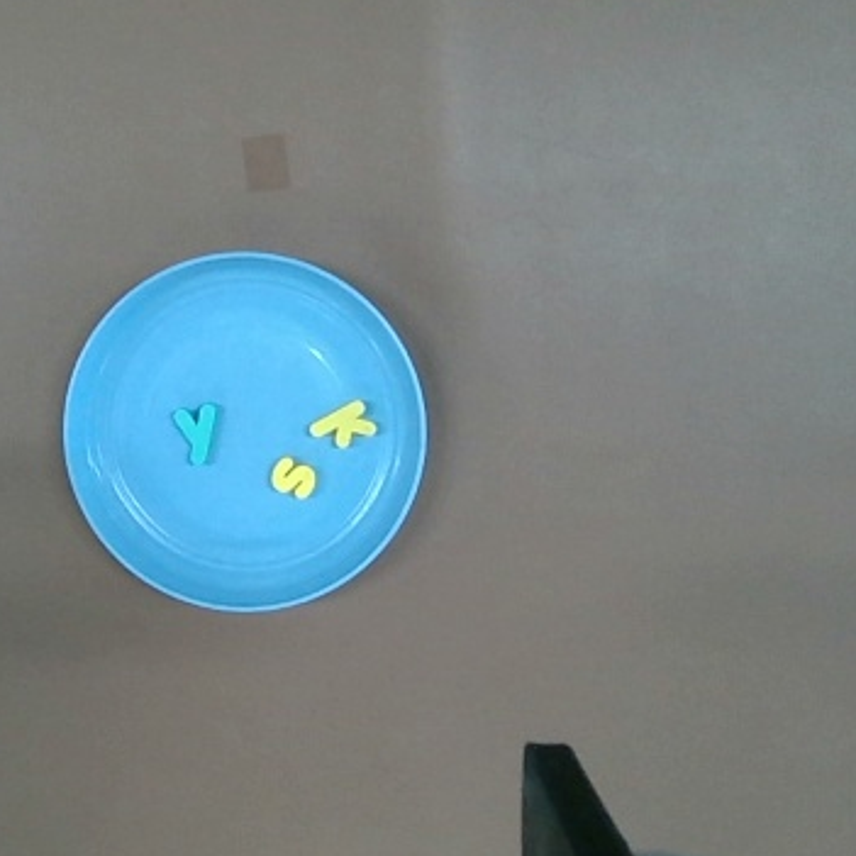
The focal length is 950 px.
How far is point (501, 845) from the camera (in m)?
0.57
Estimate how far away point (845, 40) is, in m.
0.51
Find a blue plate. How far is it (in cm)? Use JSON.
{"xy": [215, 476], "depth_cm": 53.4}
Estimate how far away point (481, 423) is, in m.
0.54
